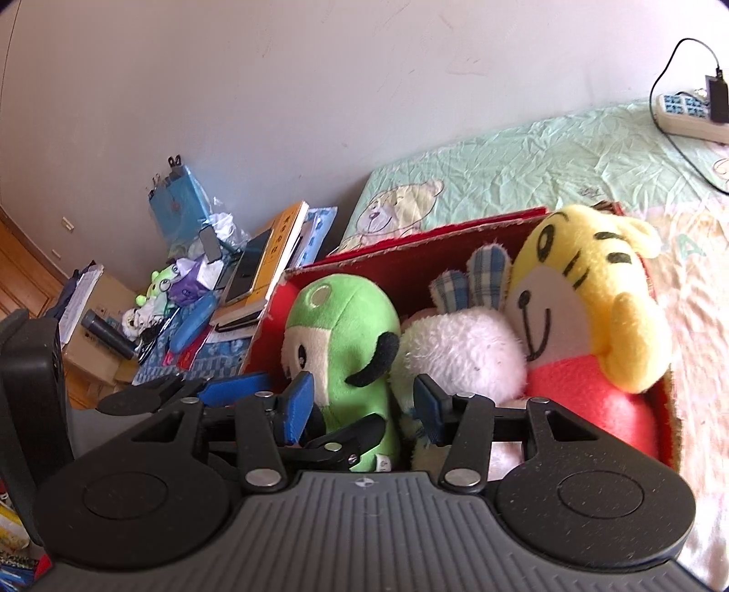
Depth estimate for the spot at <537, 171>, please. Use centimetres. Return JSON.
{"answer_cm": 42.5}

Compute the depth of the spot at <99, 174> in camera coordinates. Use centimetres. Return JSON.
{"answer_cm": 84.9}

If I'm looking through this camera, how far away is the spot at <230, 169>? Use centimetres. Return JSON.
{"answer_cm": 75.9}

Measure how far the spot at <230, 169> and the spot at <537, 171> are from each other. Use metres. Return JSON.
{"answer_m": 0.688}

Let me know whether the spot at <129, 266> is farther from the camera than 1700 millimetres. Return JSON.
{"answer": false}

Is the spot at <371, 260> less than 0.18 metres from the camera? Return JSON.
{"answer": false}

